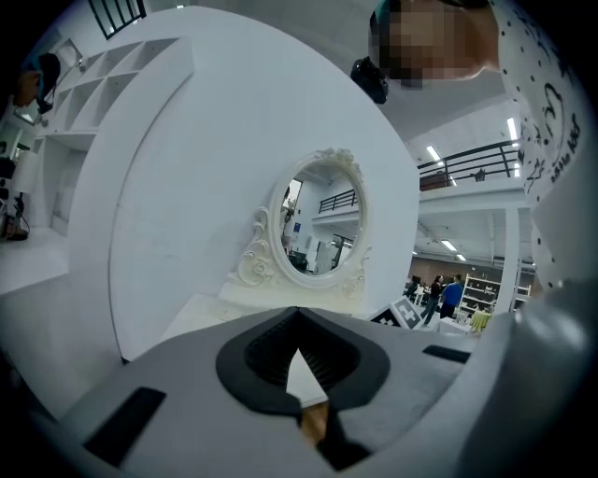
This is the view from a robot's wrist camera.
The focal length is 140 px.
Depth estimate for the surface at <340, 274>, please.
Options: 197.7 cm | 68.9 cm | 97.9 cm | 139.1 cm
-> 68.9 cm
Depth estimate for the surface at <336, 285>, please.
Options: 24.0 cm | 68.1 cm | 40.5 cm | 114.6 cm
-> 68.1 cm
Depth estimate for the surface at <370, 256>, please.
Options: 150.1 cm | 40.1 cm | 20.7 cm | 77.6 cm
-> 77.6 cm
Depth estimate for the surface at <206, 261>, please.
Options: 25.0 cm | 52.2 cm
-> 52.2 cm
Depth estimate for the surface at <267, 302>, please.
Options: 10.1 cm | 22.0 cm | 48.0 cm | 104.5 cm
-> 48.0 cm
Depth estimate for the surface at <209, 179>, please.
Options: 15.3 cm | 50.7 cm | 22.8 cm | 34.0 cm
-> 50.7 cm
